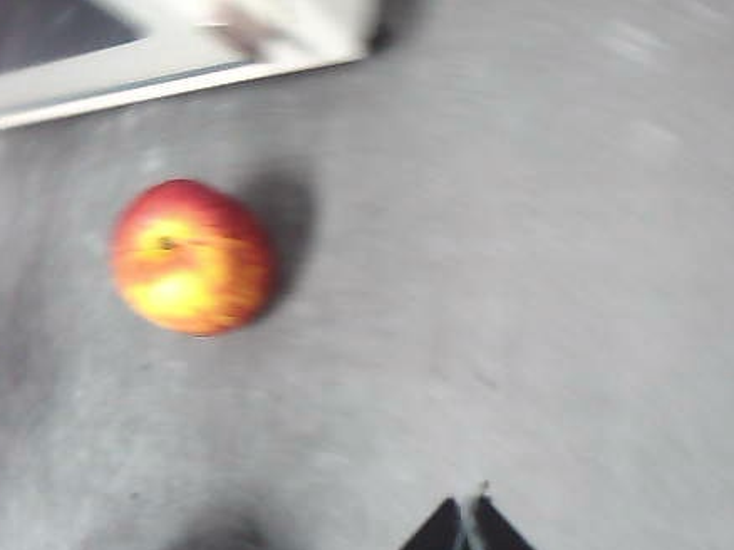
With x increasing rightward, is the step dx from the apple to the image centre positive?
yes
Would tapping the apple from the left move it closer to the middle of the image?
yes
